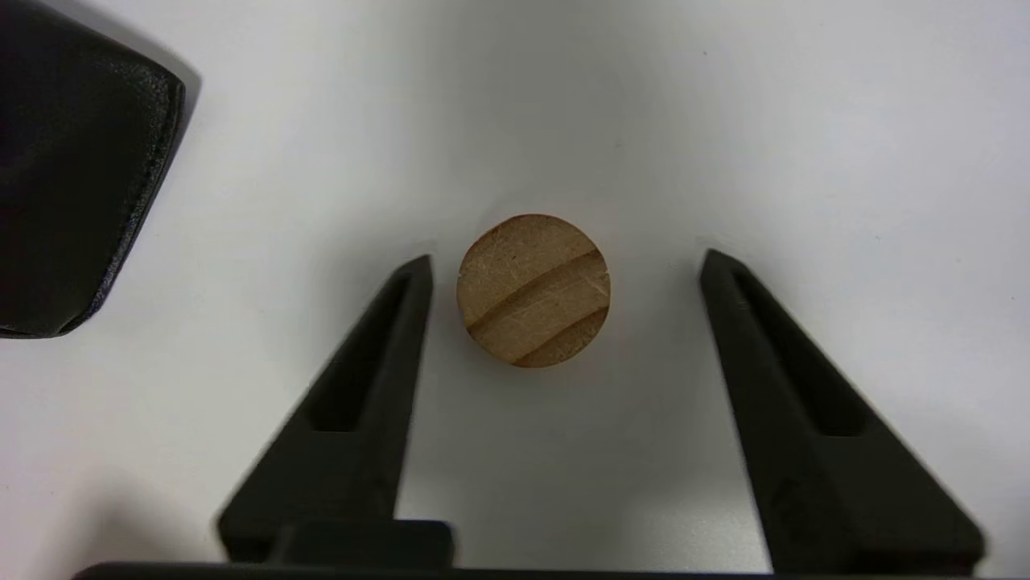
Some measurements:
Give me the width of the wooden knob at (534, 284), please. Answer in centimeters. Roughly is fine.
3cm
